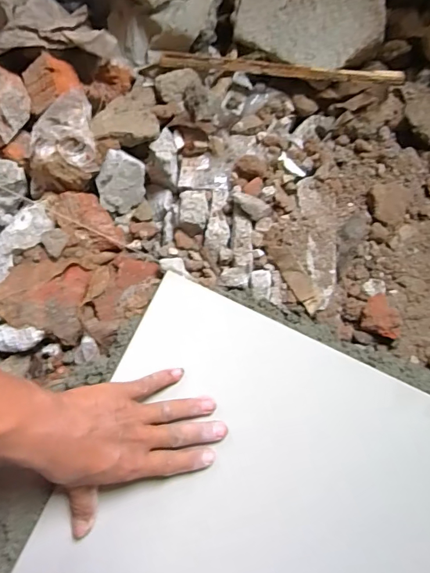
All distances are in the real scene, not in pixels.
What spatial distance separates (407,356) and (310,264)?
14.4cm

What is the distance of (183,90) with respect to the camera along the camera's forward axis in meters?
0.506

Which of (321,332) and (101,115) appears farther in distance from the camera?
(101,115)

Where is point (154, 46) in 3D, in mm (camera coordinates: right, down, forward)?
(-71, -283, 507)

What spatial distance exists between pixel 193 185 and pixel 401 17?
12.76 inches

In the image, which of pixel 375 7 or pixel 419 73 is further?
pixel 419 73

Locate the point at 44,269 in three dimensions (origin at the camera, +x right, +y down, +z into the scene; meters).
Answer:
(-0.183, -0.018, 0.462)

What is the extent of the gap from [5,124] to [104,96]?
11.6 cm

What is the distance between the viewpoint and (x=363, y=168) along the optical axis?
487mm

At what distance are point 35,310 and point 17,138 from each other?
0.211 metres

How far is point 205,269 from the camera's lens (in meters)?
0.473

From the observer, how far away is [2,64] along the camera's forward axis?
1.702 feet

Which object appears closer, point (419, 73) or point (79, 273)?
point (79, 273)

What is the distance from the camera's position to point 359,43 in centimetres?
47.4

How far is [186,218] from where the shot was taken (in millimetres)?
472

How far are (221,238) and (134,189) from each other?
127 millimetres

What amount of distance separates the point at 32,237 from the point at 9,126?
0.131 meters

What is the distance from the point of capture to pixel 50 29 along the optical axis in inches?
19.16

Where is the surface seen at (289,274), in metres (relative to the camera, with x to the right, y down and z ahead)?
(0.079, -0.013, 0.459)

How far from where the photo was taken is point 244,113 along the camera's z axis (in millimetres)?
506

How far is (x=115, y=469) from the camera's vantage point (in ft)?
1.128
